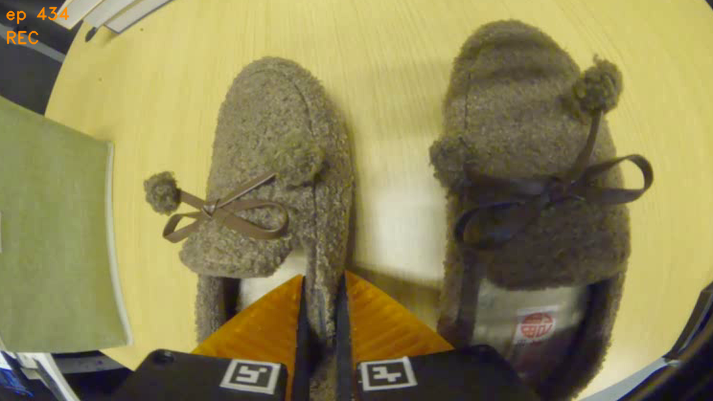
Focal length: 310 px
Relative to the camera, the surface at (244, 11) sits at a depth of 9.5 in.
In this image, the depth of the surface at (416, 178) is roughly 6.7 in.
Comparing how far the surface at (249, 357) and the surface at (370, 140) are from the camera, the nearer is the surface at (249, 357).
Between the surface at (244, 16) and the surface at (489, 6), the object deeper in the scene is the surface at (244, 16).
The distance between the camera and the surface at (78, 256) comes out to 7.8 in.
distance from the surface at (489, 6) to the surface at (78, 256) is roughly 17.0 in
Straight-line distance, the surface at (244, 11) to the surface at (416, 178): 10.3 in.
